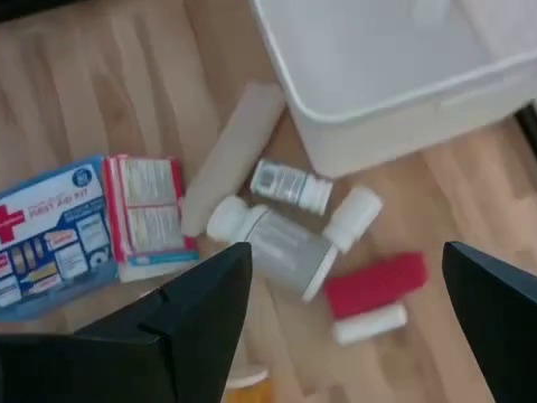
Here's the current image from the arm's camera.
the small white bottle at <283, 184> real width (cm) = 4
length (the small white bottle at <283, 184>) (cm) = 8
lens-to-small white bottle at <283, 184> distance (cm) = 38
